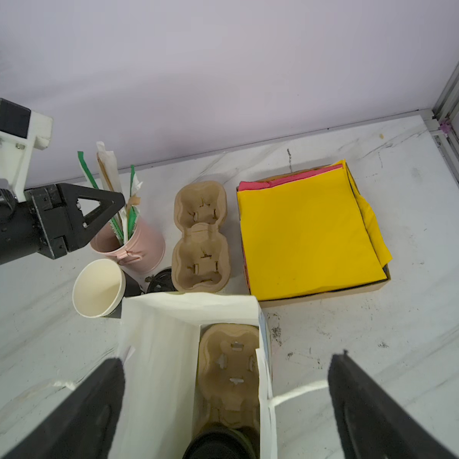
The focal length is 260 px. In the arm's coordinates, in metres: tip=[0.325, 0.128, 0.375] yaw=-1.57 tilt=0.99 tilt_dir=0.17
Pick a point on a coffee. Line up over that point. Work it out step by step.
Coffee: pixel (218, 443)
Going straight down, the gripper lands at: (257, 370)
Offset right in the image ≈ -0.064 m
Offset up in the image ≈ -0.063 m
Image right, in the arm's axes = (cos(yaw), sin(yaw)) = (cos(-1.57), sin(-1.57)) = (0.001, -1.000)
Image up, in the arm's axes = (-sin(yaw), cos(yaw)) = (1.000, 0.001)
Move = offset right × image right + offset up × image up = -0.064 × (0.001, -1.000) + (-0.063) × (1.000, 0.001) = (-0.063, 0.064) m
New position = tip + move = (0.325, 0.128) + (-0.063, 0.064) = (0.262, 0.192) m
Length of the move = √((-0.063)² + 0.064²) = 0.090 m
Already lined up (within 0.02 m)? 0.090 ≥ 0.02, so no
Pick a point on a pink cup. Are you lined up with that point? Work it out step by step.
Pink cup: pixel (134, 246)
Going straight down, the gripper lands at: (257, 370)
Offset right in the image ≈ -0.220 m
Offset up in the image ≈ 0.180 m
Image right, in the arm's axes = (cos(yaw), sin(yaw)) = (cos(-1.57), sin(-1.57)) = (0.001, -1.000)
Image up, in the arm's axes = (-sin(yaw), cos(yaw)) = (1.000, 0.001)
Move = offset right × image right + offset up × image up = -0.220 × (0.001, -1.000) + 0.180 × (1.000, 0.001) = (0.180, 0.220) m
New position = tip + move = (0.325, 0.128) + (0.180, 0.220) = (0.505, 0.348) m
Length of the move = √(0.180² + 0.220²) = 0.284 m
Lined up (within 0.02 m)? 0.284 ≥ 0.02, so no
